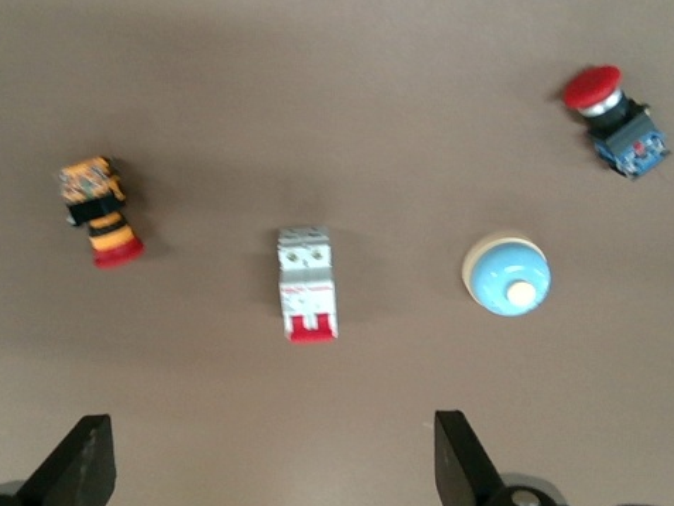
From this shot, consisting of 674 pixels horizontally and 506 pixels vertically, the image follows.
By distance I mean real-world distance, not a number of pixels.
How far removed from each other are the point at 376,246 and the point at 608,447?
31.0 centimetres

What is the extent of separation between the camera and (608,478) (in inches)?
21.77

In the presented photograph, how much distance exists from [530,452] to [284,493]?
0.237 m

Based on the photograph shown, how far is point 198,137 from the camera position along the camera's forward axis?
38.7 centimetres

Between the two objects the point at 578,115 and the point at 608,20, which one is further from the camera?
the point at 578,115

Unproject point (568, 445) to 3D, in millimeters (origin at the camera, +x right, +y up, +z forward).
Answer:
(217, -181, 533)

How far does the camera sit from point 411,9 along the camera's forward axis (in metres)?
0.360

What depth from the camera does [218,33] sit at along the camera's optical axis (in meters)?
0.358

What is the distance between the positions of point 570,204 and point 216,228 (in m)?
0.273

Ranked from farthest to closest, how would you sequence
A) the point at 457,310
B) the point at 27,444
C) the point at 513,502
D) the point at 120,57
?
the point at 27,444, the point at 457,310, the point at 120,57, the point at 513,502

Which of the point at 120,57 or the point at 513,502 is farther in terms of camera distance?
the point at 120,57

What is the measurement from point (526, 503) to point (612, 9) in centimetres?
37.0

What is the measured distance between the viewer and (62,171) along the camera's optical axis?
0.368 m

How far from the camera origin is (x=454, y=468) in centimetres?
13.2

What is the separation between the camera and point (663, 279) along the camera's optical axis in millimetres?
461

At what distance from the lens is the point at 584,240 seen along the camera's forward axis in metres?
0.443

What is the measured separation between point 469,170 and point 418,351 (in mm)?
163

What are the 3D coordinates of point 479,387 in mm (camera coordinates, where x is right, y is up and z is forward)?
(126, -119, 498)

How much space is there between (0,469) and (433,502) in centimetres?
41.5

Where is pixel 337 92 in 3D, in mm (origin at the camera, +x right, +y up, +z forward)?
(0, 113, 380)

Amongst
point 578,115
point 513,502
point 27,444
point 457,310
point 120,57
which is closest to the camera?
point 513,502

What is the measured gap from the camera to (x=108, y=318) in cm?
44.5
